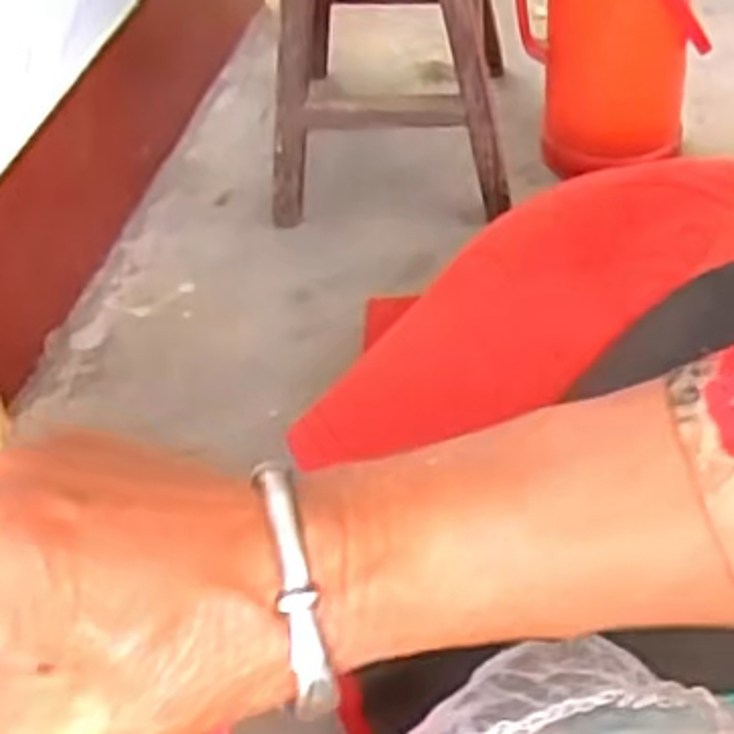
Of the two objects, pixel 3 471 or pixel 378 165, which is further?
pixel 378 165

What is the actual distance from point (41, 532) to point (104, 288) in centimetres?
95.0

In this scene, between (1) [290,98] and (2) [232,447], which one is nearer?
(2) [232,447]

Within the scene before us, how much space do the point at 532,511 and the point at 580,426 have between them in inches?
1.08

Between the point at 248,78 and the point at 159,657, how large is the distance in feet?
4.185

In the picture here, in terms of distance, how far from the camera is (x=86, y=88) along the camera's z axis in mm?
1157

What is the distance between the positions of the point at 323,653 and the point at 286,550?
24mm

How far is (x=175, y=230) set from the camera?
4.089ft

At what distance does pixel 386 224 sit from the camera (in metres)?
1.239

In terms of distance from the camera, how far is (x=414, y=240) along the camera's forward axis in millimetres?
1211

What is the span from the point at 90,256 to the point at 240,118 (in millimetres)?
306

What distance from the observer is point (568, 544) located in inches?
10.54

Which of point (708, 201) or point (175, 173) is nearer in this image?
point (708, 201)

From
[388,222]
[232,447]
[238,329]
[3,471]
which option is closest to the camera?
[3,471]

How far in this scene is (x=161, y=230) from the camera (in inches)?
48.95

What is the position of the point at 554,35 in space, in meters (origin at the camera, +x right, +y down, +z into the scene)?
(0.201, -0.356, 1.185)

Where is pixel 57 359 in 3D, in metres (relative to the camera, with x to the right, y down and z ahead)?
(-0.285, -0.008, 1.098)

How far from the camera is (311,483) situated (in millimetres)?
283

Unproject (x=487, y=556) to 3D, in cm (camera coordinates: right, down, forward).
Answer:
(2.8, 4.4, 26.6)

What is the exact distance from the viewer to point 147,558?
25.3cm

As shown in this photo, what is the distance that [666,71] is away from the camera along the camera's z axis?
1.224m

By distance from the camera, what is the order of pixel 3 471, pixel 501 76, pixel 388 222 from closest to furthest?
pixel 3 471
pixel 388 222
pixel 501 76

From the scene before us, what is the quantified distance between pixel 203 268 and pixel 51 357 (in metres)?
0.184
